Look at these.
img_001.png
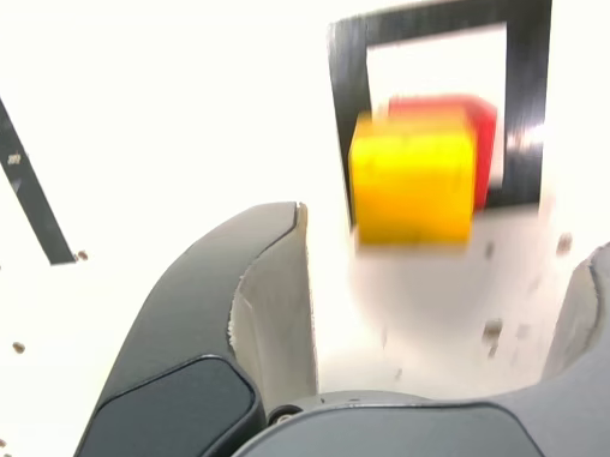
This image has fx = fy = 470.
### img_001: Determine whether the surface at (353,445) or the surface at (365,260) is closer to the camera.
the surface at (353,445)

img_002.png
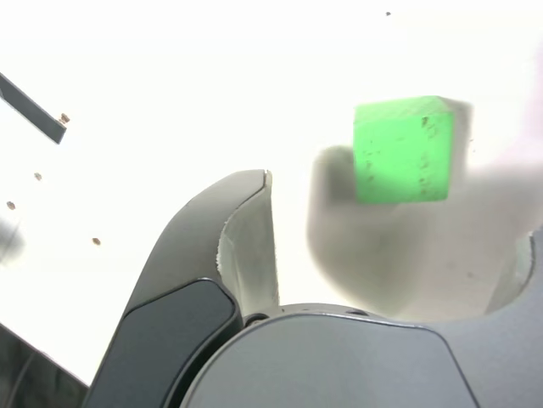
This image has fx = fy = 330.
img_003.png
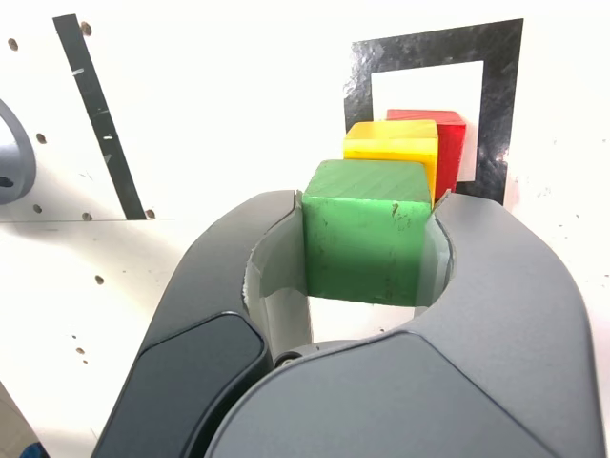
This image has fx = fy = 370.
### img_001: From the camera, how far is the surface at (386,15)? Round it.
approx. 21 centimeters

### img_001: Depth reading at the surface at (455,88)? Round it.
approx. 22 centimeters

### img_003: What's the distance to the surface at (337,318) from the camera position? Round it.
approx. 31 centimeters

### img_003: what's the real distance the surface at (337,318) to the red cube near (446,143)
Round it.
approx. 17 centimeters

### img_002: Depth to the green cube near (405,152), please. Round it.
approx. 14 centimeters

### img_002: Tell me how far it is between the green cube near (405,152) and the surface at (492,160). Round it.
approx. 7 centimeters

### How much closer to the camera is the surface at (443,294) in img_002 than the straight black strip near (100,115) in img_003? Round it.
5 centimeters

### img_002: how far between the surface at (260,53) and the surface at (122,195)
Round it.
approx. 15 centimeters

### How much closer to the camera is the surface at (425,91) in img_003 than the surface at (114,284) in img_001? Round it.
7 centimeters

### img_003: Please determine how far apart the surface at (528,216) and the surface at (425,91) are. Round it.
approx. 10 centimeters

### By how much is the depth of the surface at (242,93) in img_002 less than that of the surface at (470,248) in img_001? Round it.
7 centimeters

